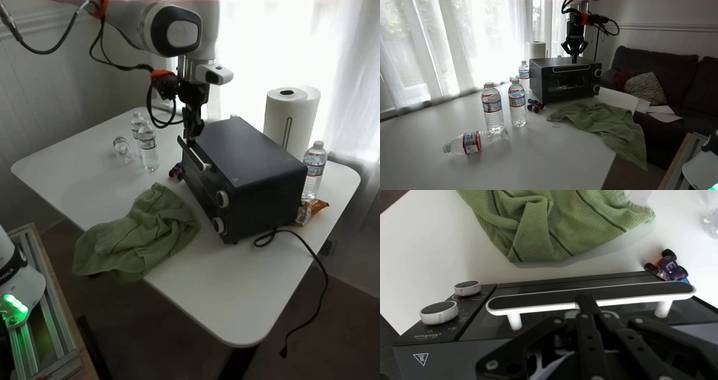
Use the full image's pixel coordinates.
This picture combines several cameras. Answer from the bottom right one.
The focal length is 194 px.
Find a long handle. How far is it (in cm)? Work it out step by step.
Location: (538, 300)
Endpoints: (491, 314), (691, 297)
Apparent span = sqrt((691 - 491)^2 + (314 - 297)^2) = 201 px
Actual span ≈ 18.9 cm
Depth = focal length * actual span / apparent span = 194 * 18.9 / 201 = 18.2 cm
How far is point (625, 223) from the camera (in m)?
0.341
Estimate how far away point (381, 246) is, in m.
0.387
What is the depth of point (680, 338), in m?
0.103
